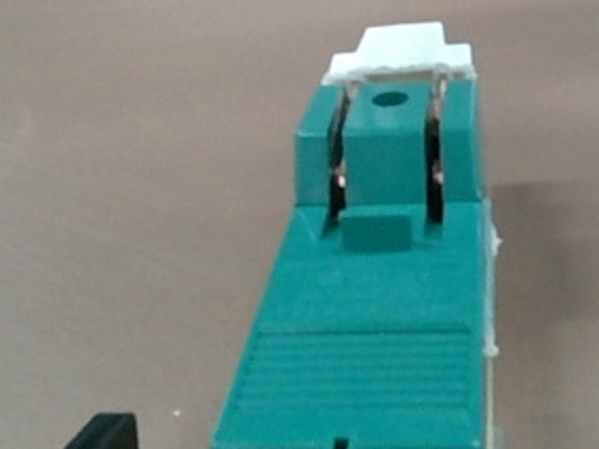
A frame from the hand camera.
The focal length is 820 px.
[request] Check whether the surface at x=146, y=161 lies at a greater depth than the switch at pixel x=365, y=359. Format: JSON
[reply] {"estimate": true}
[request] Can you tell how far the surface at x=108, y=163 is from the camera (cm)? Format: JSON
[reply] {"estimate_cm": 29.5}
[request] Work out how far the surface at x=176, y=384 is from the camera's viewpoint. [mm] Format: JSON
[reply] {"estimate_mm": 192}
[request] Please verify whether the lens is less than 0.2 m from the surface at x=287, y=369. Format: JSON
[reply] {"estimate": true}
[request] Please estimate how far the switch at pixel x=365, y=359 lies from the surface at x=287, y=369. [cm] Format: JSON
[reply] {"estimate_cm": 1.3}
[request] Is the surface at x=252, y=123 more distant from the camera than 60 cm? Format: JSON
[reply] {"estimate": false}
